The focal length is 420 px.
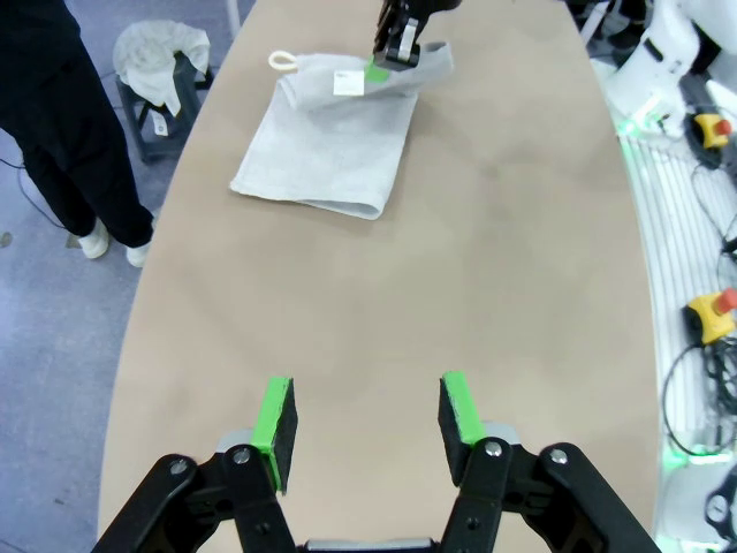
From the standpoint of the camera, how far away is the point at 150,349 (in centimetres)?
38.0

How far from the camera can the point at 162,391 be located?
0.367m

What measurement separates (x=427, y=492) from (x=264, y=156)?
1.328 feet

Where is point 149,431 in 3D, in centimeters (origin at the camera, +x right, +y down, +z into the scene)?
(-21.2, 14.3, 35.2)

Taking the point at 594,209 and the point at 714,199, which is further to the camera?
the point at 714,199

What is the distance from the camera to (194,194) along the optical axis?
44.5 centimetres

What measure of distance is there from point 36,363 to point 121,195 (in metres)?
0.775

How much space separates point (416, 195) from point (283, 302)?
0.190 meters

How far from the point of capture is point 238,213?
439mm

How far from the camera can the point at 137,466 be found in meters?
0.338

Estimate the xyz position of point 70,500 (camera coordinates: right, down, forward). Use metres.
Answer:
(-1.013, 0.739, 1.028)

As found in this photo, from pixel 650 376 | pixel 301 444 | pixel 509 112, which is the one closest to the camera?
pixel 301 444

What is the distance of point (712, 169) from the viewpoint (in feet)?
2.409

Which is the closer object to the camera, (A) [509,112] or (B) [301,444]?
(B) [301,444]

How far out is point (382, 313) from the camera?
16.18 inches

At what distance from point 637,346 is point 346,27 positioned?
2.005 feet

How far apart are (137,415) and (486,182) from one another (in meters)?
0.464

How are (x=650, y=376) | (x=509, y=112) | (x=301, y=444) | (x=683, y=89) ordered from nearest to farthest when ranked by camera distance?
(x=301, y=444) → (x=650, y=376) → (x=509, y=112) → (x=683, y=89)

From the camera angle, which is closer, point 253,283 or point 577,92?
point 253,283

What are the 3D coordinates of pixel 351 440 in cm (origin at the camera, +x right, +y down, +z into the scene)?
(-1.4, 14.3, 36.6)

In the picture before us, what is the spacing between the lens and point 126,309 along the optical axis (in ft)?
4.188

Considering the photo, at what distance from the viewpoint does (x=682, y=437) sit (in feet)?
1.661

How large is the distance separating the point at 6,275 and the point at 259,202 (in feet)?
5.309
